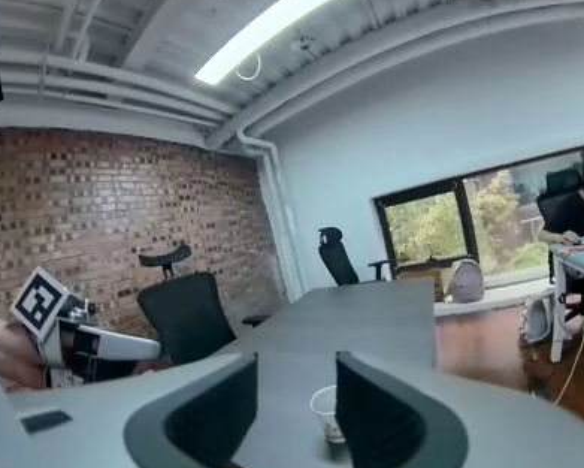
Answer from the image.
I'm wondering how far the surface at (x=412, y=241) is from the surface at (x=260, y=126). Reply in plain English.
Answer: A string stretched from the surface at (x=260, y=126) to the surface at (x=412, y=241) would measure 1.92 m.
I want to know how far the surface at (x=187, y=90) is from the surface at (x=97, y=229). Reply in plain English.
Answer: distance from the surface at (x=187, y=90) to the surface at (x=97, y=229) is roughly 1.28 m
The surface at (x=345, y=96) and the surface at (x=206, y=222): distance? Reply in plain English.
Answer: The surface at (x=345, y=96) and the surface at (x=206, y=222) are 1.90 m apart.
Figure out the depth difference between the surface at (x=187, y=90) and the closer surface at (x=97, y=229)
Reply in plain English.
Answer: Compared with the surface at (x=97, y=229), the surface at (x=187, y=90) is farther from the lens by 0.31 m.
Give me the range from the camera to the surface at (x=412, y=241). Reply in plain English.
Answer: From the viewpoint of this photo, the surface at (x=412, y=241) is 2.11 m away.
